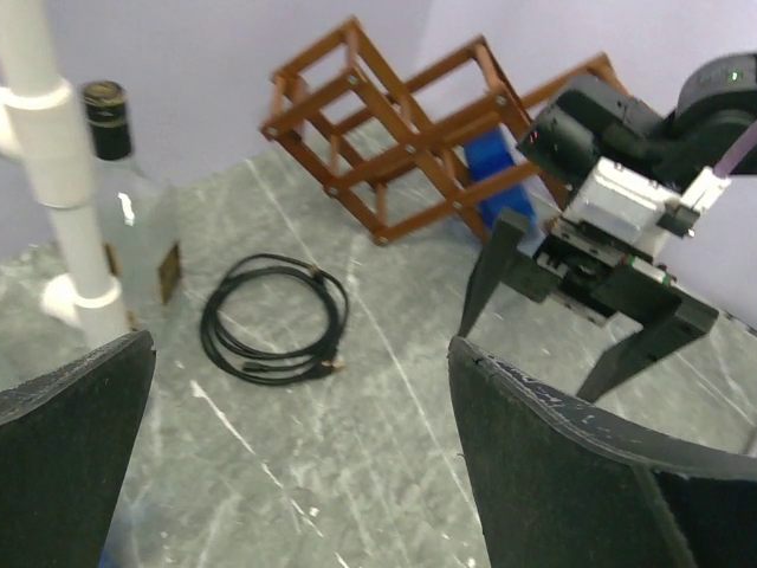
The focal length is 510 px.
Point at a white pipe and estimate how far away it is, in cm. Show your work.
Position in the image: (40, 101)
Edge pixels: (28, 177), (90, 157)
Size in the image = √((90 − 28)² + (177 − 157)²) = 65 px
Real size ≈ 3.4 cm
Depth = focal length × real size ÷ size in the image = 510 × 3.4 ÷ 65 = 26.7 cm
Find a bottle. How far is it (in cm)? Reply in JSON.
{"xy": [135, 204], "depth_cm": 39.9}
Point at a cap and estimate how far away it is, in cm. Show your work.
Position in the image: (103, 95)
Edge pixels: (101, 81), (117, 159)
Size in the image = √((117 − 101)² + (159 − 81)²) = 80 px
Real size ≈ 5.3 cm
Depth = focal length × real size ÷ size in the image = 510 × 5.3 ÷ 80 = 33.8 cm
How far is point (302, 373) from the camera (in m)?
0.536
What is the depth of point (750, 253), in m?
0.673
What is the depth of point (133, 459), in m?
0.462
